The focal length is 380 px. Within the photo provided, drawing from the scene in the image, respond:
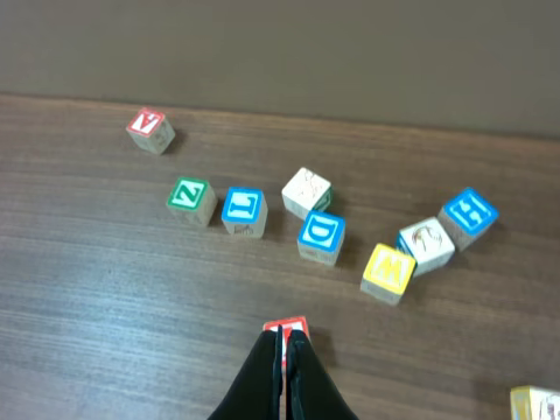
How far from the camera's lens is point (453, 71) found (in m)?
0.31

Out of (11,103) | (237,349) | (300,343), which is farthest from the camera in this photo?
(11,103)

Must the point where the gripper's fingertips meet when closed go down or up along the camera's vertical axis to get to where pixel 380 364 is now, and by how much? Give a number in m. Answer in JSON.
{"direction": "down", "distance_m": 0.076}

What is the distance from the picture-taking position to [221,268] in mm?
321

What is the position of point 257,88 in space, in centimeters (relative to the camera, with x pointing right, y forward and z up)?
(-2.2, 37.4, 12.1)

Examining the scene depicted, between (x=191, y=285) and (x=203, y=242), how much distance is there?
0.04 metres

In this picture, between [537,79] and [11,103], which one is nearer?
[537,79]

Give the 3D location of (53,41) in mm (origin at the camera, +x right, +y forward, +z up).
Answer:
(-228, 379, 170)

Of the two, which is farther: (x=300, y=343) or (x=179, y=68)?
(x=179, y=68)

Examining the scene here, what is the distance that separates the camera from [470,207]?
0.937 feet

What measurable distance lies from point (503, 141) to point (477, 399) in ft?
0.74

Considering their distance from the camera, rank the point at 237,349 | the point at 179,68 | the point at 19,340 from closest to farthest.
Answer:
the point at 237,349 < the point at 19,340 < the point at 179,68

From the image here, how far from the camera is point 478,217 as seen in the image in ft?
0.92

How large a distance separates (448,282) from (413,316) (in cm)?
3.9

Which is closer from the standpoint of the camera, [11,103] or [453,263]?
[453,263]

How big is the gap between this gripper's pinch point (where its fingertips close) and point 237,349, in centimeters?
20.8

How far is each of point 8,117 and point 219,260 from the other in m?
0.34

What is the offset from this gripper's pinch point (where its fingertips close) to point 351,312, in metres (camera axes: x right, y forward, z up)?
(0.054, 0.194, -0.044)

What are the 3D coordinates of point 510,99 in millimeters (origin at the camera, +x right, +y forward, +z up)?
(198, 320, 95)

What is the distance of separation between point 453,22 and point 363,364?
0.841ft

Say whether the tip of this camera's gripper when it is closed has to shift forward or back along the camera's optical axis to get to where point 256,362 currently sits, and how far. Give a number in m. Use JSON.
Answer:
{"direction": "back", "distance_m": 0.021}

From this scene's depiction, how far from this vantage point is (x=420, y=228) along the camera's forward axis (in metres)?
0.28

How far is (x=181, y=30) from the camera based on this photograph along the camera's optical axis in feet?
1.09

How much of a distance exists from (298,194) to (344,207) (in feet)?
0.16

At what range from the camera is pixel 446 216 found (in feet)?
0.94

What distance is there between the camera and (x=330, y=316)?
290 mm

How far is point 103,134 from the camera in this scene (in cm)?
41.7
